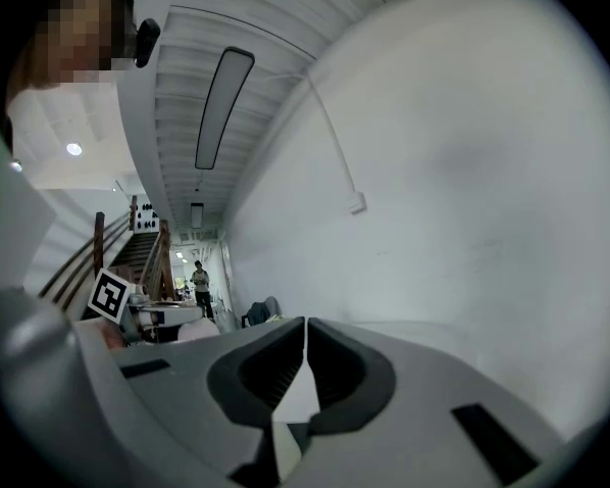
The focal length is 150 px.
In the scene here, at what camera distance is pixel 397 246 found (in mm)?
591

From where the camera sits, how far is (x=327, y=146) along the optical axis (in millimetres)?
821

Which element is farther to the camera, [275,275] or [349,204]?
[275,275]

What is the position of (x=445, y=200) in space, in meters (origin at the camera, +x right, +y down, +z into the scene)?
(0.506, -0.155, 0.425)

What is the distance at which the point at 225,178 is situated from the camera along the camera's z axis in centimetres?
213.3

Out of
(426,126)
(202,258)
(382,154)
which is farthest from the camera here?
(202,258)

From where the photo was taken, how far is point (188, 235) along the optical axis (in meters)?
3.605

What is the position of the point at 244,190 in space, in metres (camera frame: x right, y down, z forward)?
(-0.850, -0.745, 2.004)

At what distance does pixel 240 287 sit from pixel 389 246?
2.652 m

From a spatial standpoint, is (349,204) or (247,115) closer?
(349,204)

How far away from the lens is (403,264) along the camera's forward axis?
1.888 ft

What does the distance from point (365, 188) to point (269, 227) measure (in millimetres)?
1019

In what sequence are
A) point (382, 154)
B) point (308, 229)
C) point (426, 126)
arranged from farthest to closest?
point (308, 229), point (382, 154), point (426, 126)

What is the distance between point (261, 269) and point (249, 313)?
0.531m

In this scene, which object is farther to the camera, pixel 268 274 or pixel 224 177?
pixel 224 177

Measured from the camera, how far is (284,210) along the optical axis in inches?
49.25

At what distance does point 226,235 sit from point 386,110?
3279mm

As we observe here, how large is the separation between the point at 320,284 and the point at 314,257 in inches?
7.04

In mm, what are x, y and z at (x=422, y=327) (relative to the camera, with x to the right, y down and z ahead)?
(468, 336, 480)

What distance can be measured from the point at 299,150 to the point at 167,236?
2.953m

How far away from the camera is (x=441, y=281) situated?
45.7cm

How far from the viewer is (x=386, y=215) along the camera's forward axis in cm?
61.9

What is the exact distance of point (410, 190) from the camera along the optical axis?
0.521 m
